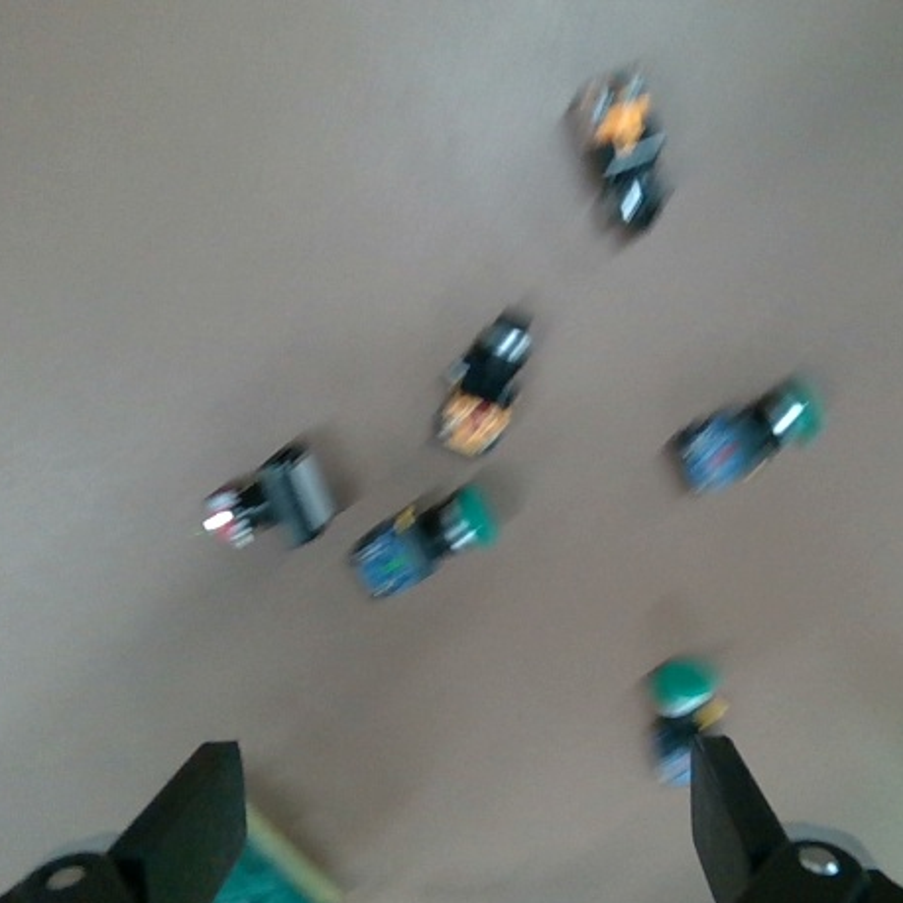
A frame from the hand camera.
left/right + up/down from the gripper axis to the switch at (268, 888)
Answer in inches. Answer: The alignment correction needed for the switch at (268, 888) in the gripper frame is 5.8 in to the left and 9.6 in down.
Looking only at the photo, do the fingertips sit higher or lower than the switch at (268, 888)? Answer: In the photo, the fingertips appear higher than the switch at (268, 888).
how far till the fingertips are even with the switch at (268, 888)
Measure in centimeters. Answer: Looks like 30.0 cm.
